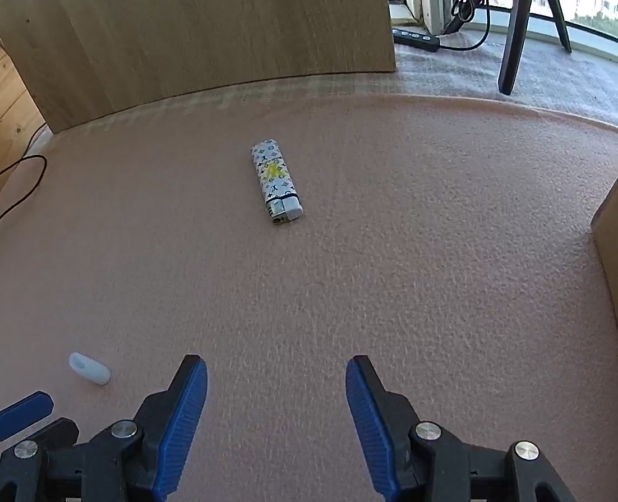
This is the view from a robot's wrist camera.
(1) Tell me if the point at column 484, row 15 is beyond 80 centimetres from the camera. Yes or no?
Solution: No.
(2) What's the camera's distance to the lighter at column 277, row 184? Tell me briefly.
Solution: In camera coordinates, the lighter at column 277, row 184 has a depth of 24.7 centimetres.
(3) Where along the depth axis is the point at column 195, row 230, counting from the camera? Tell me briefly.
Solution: Along the camera's viewing axis, the point at column 195, row 230 is 25.5 centimetres out.
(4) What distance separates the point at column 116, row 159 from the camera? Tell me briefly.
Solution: The camera is separated from the point at column 116, row 159 by 34.4 centimetres.
